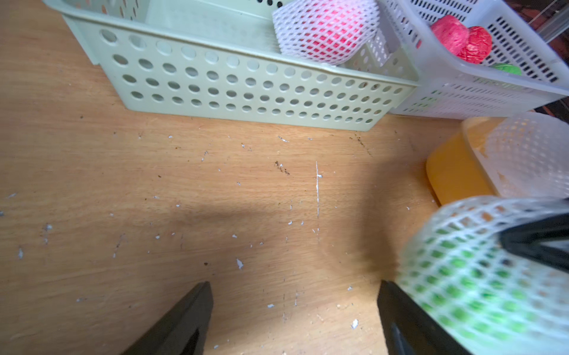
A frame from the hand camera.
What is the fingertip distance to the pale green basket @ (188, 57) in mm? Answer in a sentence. The gap from the gripper tips to the pale green basket @ (188, 57) is around 158 mm.
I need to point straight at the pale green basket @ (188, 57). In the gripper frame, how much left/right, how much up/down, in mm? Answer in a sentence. The alignment correction needed for the pale green basket @ (188, 57) in gripper coordinates is 73 mm left and 97 mm up.
